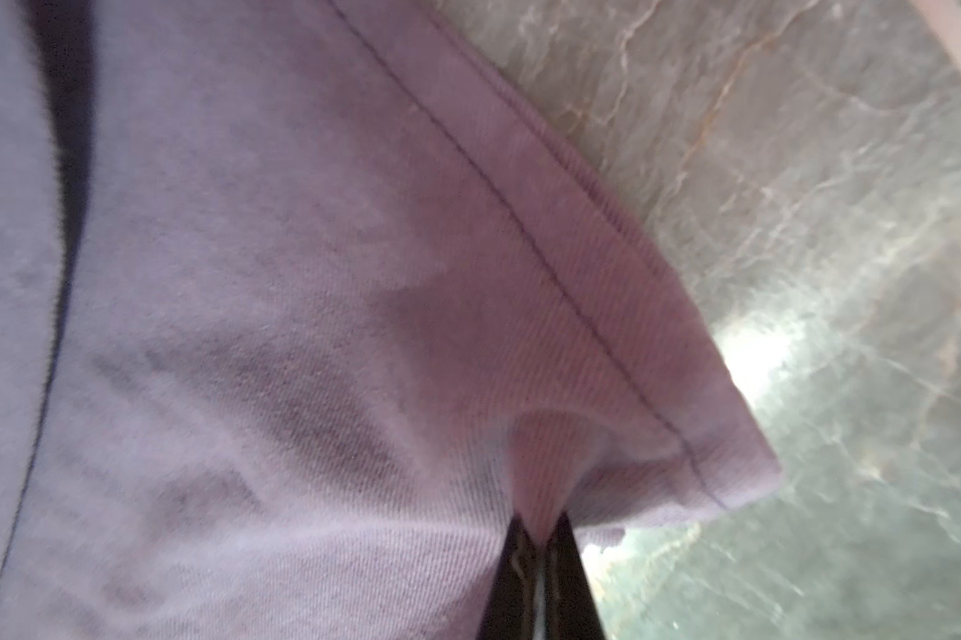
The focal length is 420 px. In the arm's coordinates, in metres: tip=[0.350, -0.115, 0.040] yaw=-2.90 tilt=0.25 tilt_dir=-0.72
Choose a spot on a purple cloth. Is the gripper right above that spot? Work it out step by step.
Purple cloth: pixel (389, 251)
Going straight down, the gripper lands at: (539, 470)
Offset right in the image ≈ -0.036 m
Offset up in the image ≈ 0.057 m
Image right, in the arm's axes = (cos(yaw), sin(yaw)) = (cos(-2.90), sin(-2.90)) = (-0.971, -0.239)
Image up, in the arm's axes = (-sin(yaw), cos(yaw)) = (0.239, -0.971)
Move = offset right × image right + offset up × image up = -0.036 × (-0.971, -0.239) + 0.057 × (0.239, -0.971) = (0.049, -0.047) m
Goal = tip + move = (0.350, -0.115) + (0.049, -0.047) = (0.399, -0.162) m
Distance to move = √(0.049² + (-0.047)²) = 0.068 m
Lined up (within 0.02 m)? 0.068 ≥ 0.02, so no
